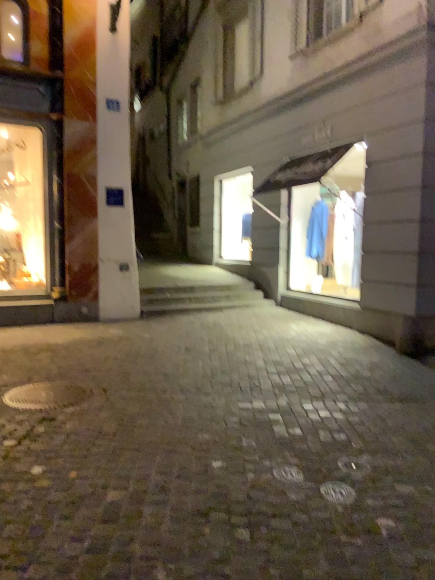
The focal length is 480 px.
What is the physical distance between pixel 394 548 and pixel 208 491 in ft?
2.96

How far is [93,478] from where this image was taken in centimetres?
257

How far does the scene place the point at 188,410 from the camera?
358 cm

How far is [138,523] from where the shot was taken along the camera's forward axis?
2195 millimetres

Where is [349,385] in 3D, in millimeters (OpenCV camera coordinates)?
(1175, 902, 4277)

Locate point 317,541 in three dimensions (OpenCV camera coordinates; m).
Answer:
(0.44, 1.12, 2.09)

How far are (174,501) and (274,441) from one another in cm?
89

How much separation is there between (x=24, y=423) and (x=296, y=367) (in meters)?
2.62

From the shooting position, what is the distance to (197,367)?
187 inches

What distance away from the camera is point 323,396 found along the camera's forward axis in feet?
13.0

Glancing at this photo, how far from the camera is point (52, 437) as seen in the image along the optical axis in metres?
3.07

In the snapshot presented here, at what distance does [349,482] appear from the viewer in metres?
2.57

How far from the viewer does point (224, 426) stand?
3.29m

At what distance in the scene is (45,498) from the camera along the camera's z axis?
2379 mm

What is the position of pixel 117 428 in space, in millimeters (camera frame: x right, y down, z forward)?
(-662, 969, 3227)

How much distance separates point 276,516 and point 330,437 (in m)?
0.99
